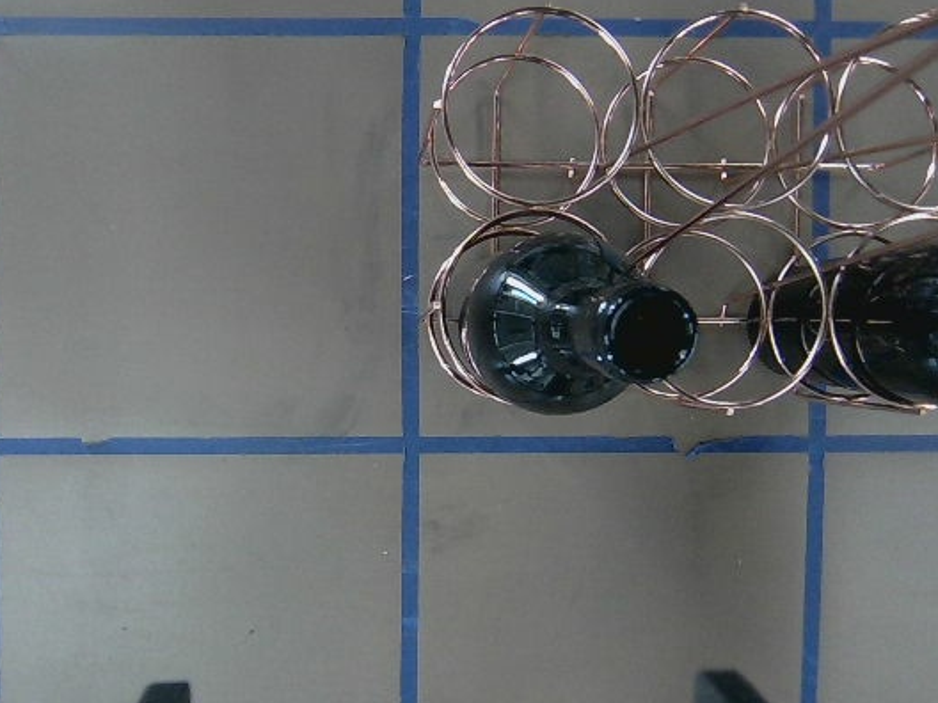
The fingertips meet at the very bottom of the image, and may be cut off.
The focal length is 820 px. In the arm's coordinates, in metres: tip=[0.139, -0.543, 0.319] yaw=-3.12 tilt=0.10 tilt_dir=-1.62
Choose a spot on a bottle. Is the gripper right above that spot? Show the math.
Bottle: at (564, 327)
Where the gripper would land: (396, 496)
Gap right in the image ≈ 0.053 m
Gap up in the image ≈ 0.081 m
Image right, in the arm's axes = (cos(yaw), sin(yaw)) = (cos(-3.12), sin(-3.12)) = (-1.000, -0.022)
Image up, in the arm's axes = (-sin(yaw), cos(yaw)) = (0.022, -1.000)
Move = gap right × image right + gap up × image up = 0.053 × (-1.000, -0.022) + 0.081 × (0.022, -1.000) = (-0.051, -0.082) m
New position = tip + move = (0.139, -0.543) + (-0.051, -0.082) = (0.088, -0.625) m
Length of the move = √((-0.051)² + (-0.082)²) = 0.097 m
Lined up (within 0.02 m)? 0.097 ≥ 0.02, so no
